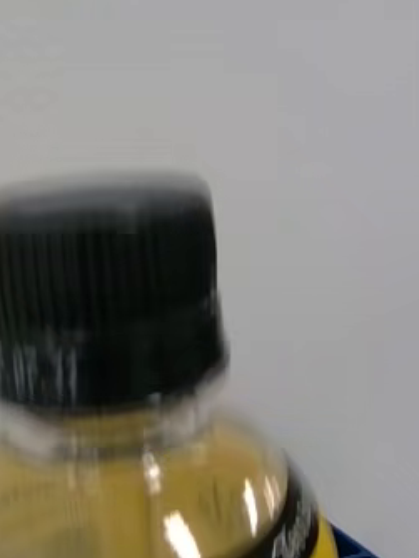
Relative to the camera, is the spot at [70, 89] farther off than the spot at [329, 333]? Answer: no
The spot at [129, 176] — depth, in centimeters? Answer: approximately 23.4 centimetres
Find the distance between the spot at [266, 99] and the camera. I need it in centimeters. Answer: approximately 27.7 centimetres
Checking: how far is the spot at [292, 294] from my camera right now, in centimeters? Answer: approximately 31.4 centimetres
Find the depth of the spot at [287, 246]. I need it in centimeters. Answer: approximately 30.4 centimetres
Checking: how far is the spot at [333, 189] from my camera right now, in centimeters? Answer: approximately 32.1 centimetres
